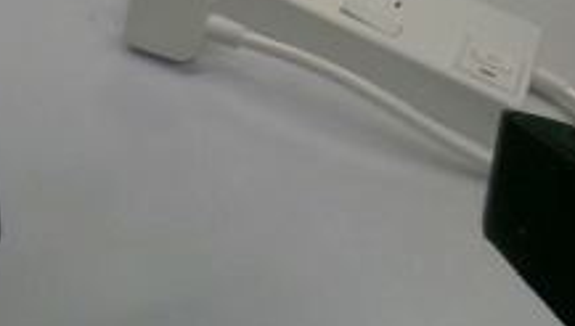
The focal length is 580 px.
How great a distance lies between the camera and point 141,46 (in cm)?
25.3

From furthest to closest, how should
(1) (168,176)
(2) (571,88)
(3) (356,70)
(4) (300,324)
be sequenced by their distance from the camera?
(2) (571,88)
(3) (356,70)
(1) (168,176)
(4) (300,324)

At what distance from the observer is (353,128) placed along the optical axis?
26.6 centimetres

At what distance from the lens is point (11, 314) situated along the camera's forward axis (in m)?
0.162

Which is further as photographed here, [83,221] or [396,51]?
[396,51]

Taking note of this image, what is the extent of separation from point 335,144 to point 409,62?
5.6 cm

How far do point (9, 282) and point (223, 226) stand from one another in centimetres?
7.5

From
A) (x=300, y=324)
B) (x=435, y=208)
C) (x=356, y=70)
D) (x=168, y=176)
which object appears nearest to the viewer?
(x=300, y=324)

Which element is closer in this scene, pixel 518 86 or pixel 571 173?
pixel 571 173

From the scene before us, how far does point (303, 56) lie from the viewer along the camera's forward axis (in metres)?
0.251

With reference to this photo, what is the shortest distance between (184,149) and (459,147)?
11.5 cm

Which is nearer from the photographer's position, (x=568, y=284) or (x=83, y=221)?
(x=568, y=284)

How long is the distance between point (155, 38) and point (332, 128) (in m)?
0.089

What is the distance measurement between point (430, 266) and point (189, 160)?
0.314 ft

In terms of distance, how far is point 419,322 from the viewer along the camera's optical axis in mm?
205

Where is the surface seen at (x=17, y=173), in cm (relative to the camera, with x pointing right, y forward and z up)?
(-9.7, 19.5, -0.5)

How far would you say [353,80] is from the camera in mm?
251

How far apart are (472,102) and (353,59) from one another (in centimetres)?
5.6

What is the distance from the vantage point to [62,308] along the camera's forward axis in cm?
16.8

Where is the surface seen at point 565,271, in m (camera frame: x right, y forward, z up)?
(0.039, 0.092, -0.015)

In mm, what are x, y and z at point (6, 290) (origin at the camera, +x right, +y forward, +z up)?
(-85, 166, -39)

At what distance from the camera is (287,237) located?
0.698 feet

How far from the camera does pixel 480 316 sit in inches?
8.46
